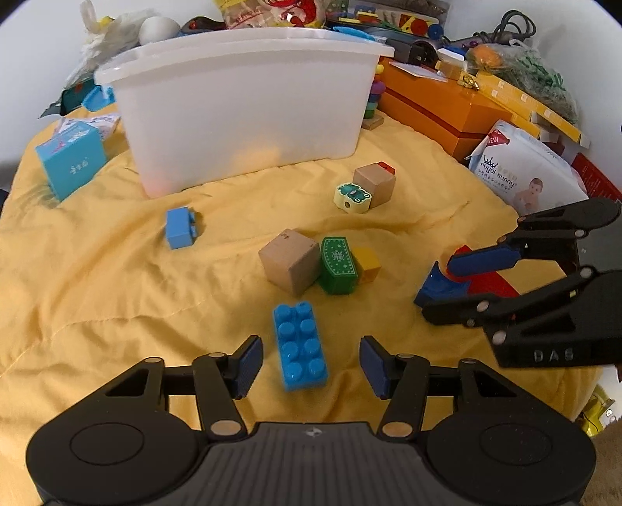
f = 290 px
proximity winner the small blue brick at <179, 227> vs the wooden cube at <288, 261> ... the wooden cube
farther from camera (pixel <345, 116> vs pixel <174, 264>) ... pixel <345, 116>
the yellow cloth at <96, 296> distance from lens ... 0.175 m
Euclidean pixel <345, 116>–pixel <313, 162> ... 0.063 m
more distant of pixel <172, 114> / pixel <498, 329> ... pixel <172, 114>
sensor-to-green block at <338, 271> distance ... 0.191 m
